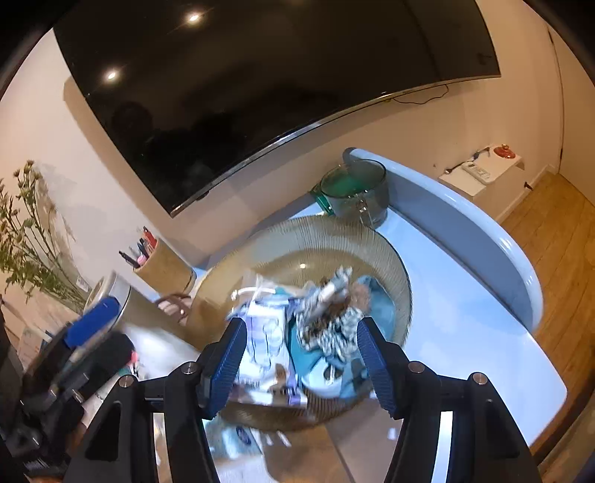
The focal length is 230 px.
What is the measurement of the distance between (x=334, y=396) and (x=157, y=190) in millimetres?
365

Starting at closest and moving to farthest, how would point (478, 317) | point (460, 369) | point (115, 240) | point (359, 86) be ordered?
point (460, 369) < point (478, 317) < point (359, 86) < point (115, 240)

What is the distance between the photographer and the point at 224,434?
7.19 inches

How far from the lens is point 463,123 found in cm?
50.7

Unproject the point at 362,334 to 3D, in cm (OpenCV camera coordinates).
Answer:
(3.1, 3.5, 10.7)

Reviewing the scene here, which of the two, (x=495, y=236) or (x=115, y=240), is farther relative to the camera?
(x=115, y=240)

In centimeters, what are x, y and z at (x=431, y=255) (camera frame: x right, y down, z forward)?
(18.2, -1.1, 28.2)

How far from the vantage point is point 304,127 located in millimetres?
314

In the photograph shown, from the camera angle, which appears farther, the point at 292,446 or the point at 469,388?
the point at 292,446

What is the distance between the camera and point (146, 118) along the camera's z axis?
0.225m

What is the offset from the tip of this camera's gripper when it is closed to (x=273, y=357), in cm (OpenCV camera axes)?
(-2.7, 5.4, 7.6)

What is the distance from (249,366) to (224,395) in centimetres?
13.1

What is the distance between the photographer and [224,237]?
1.645 ft

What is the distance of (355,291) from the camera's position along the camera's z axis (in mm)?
231

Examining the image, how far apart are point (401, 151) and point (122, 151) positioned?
620mm

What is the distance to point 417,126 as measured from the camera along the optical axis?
18.79 inches

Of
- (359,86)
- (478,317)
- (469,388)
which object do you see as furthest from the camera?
(359,86)

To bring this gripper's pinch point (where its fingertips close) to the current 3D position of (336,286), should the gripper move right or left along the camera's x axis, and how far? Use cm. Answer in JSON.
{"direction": "right", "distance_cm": 3.5}

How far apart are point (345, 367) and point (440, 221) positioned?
0.221 metres

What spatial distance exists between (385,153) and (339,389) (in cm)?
53.8

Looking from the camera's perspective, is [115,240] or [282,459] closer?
[282,459]

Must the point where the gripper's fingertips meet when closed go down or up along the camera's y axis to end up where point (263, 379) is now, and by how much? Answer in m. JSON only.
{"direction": "down", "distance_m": 0.074}

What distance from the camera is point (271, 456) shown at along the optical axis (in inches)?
7.33

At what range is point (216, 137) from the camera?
0.931ft

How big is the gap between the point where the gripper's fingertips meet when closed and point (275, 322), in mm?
95

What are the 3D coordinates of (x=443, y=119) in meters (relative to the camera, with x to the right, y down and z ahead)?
(0.424, -0.427, 0.480)

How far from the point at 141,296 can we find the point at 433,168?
2.561 ft
